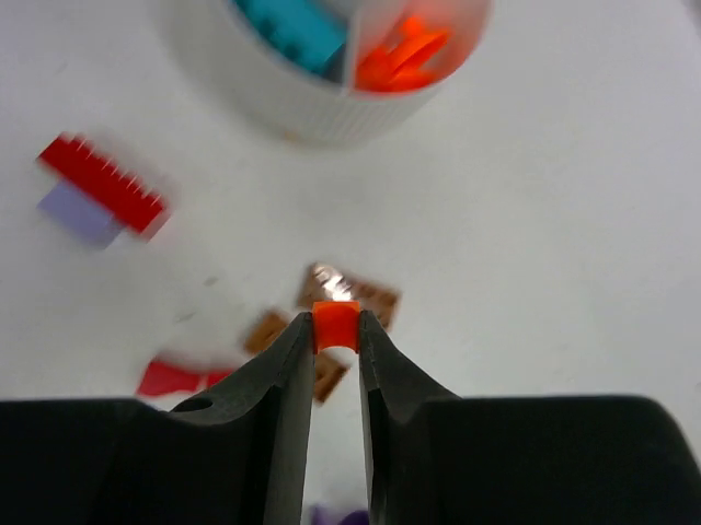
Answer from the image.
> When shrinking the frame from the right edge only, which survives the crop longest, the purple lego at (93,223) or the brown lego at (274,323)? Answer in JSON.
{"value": "the purple lego"}
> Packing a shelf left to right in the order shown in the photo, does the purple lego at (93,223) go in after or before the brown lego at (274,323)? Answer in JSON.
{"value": "before"}
